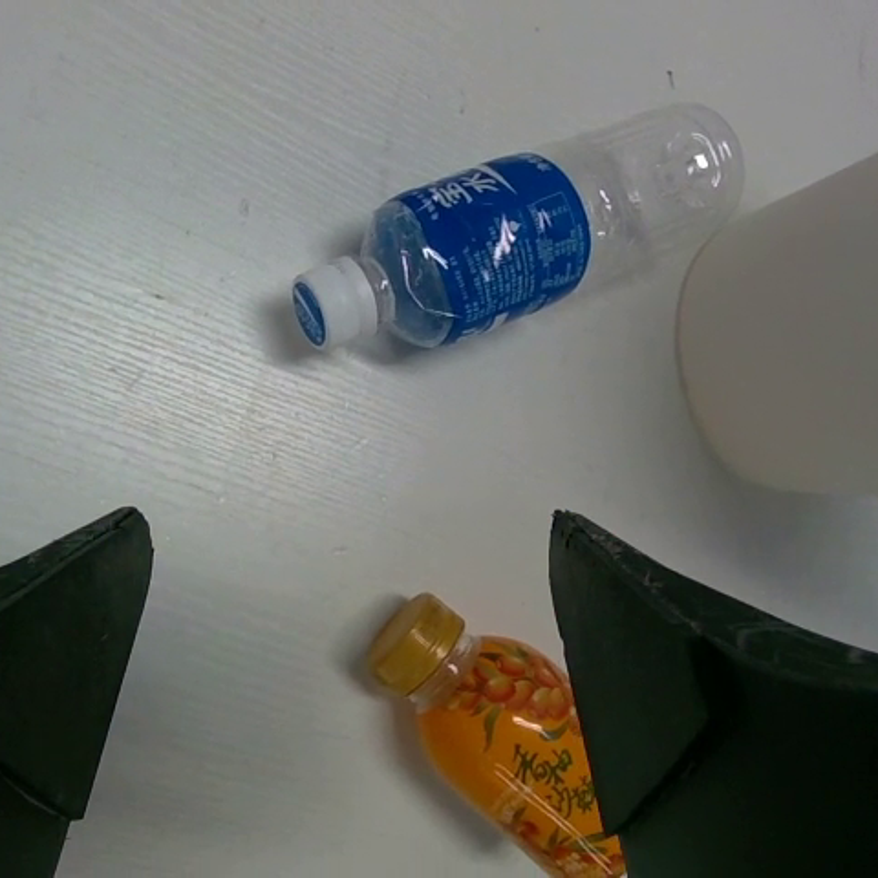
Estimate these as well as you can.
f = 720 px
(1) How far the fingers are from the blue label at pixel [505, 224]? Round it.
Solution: Roughly 16 cm
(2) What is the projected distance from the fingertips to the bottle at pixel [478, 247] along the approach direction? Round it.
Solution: Roughly 14 cm
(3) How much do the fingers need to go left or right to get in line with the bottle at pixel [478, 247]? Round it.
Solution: Right by 4 cm
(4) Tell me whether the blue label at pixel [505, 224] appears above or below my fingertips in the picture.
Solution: Above
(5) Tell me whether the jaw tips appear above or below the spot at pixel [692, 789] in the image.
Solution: Above
